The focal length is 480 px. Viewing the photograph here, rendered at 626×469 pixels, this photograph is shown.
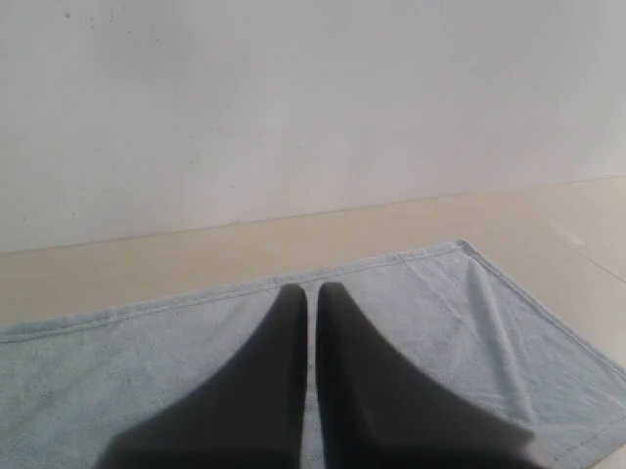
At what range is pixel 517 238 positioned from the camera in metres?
0.869

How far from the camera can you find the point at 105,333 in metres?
0.496

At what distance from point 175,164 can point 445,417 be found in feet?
1.978

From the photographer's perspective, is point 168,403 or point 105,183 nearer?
point 168,403

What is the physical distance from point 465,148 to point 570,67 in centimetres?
25.3

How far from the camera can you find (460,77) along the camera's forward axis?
79.0 cm

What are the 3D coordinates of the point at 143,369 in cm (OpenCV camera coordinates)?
(-16.2, 15.1, 46.7)

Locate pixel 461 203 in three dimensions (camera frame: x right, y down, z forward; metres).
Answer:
(0.297, -0.018, 0.956)

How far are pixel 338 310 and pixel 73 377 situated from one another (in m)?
0.431

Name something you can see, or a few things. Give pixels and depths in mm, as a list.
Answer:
- towel (148, 362): 475 mm

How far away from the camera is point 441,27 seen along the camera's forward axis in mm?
713

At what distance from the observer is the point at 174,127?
597mm

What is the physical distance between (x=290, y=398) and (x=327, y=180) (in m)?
0.711

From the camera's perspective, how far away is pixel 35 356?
45.8cm

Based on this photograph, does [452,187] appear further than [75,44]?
Yes

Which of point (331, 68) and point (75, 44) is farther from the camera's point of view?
point (331, 68)

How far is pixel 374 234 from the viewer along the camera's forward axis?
78.1 centimetres

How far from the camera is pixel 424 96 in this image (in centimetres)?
77.5
